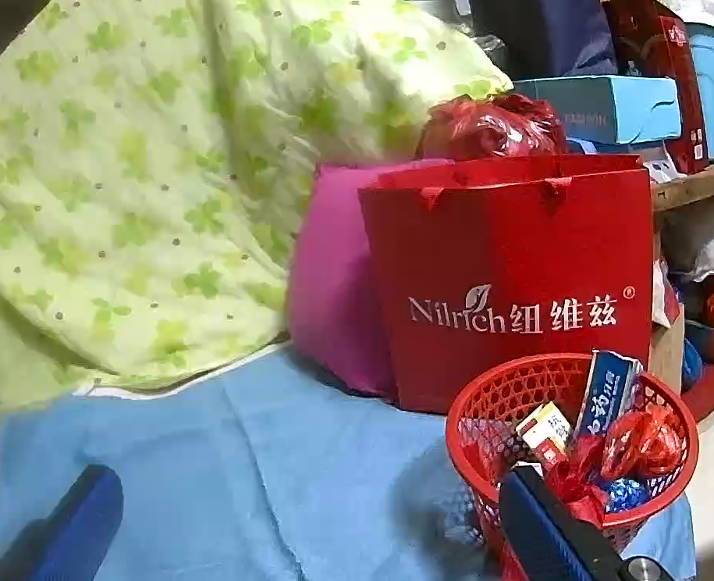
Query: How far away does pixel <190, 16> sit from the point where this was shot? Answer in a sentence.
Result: The depth of pixel <190, 16> is 1096 mm.
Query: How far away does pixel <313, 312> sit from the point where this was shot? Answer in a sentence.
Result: The depth of pixel <313, 312> is 799 mm.
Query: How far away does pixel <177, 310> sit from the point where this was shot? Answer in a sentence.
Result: The depth of pixel <177, 310> is 1105 mm.
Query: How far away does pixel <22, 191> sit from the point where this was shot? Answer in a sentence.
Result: The depth of pixel <22, 191> is 1003 mm.
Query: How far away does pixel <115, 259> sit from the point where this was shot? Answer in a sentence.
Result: The depth of pixel <115, 259> is 1104 mm.
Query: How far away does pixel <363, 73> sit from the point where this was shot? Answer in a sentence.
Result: The depth of pixel <363, 73> is 850 mm.
